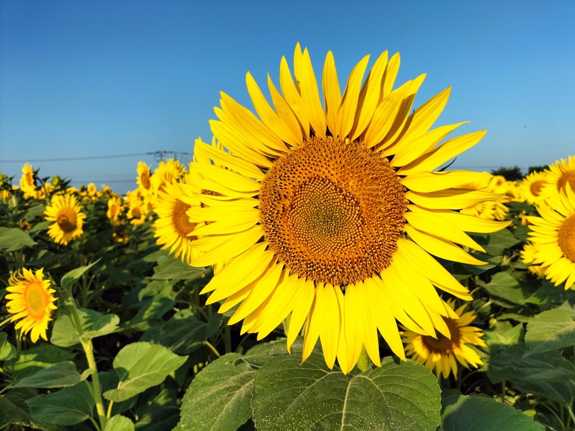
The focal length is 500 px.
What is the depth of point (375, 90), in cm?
52.0
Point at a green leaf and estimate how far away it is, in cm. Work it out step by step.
Location: (142, 368)
Endpoints: (103, 393), (170, 352)
Size in pixels = √((170 − 103)² + (393 − 352)²) = 79 px
True size ≈ 13.0 cm
Distance = focal length × true size / size in pixels = 500 × 13.0 / 79 = 82.3 cm
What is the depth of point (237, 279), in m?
0.621
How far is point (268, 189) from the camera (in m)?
0.619
